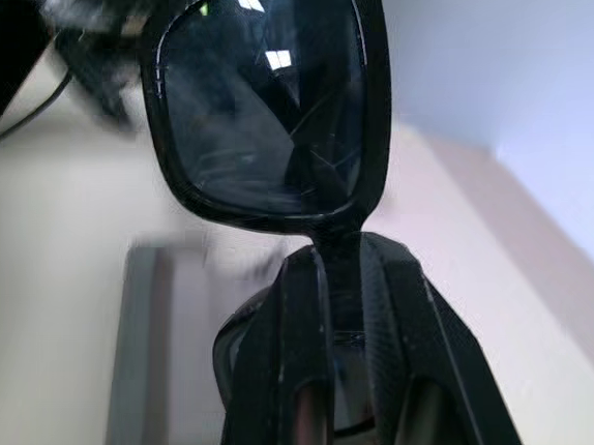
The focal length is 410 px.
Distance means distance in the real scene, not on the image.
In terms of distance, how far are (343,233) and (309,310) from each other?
0.128 ft

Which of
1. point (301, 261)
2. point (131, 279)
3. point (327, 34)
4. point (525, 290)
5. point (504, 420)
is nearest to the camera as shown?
point (504, 420)

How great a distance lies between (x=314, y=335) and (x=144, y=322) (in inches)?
9.32

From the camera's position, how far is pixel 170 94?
0.10 metres

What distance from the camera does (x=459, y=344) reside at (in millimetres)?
64

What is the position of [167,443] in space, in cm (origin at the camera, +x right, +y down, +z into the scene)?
(-7.1, 12.1, 22.0)

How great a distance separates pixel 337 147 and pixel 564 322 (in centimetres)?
45.7

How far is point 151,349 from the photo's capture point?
0.26m

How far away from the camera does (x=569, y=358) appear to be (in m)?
0.40

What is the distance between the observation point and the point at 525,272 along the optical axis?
1.609 feet

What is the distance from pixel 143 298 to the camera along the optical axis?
0.935ft

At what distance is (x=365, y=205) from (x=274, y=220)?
0.078 ft

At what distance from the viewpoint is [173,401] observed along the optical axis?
238mm

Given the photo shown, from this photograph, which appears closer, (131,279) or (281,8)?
(281,8)

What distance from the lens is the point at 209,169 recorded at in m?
0.11

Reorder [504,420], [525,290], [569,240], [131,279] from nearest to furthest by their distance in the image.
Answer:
1. [504,420]
2. [131,279]
3. [525,290]
4. [569,240]

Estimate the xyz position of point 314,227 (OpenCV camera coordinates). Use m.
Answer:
(0.005, 0.001, 0.104)

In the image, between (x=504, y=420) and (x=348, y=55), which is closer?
(x=504, y=420)

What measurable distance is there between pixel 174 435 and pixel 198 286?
4.33 inches

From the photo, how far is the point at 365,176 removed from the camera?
0.344ft

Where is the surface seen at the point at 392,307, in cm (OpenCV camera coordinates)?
(1.6, 1.4, 6.9)

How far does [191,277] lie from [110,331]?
0.07 metres

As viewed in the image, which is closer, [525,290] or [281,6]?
[281,6]
